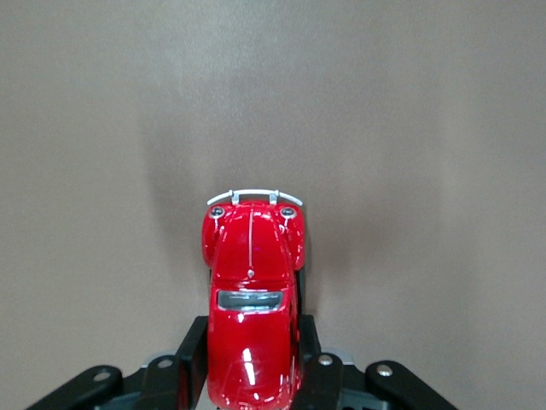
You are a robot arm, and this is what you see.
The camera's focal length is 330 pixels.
Is the point at (96, 157) nearer the camera than the toy located at (252, 291), or is it the reverse? Tell me briefly. The toy located at (252, 291).
Is the point at (45, 216) nearer the camera than the point at (339, 391), or is it the reverse? Tell me briefly. The point at (339, 391).
Is the point at (258, 393) nearer the camera than the point at (241, 71), or is it the reverse? Tell me briefly. The point at (258, 393).
Quick one: depth of the point at (325, 188)? Tell me briefly. The point at (325, 188) sits about 15.8 cm away.
Find the distance between the point at (210, 20) and the camera. Tell me briefly. 15.1 cm, roughly.
Give the 3D distance separating the toy located at (252, 291) and the point at (241, 71). Tell me briefly. Close to 9.9 cm.
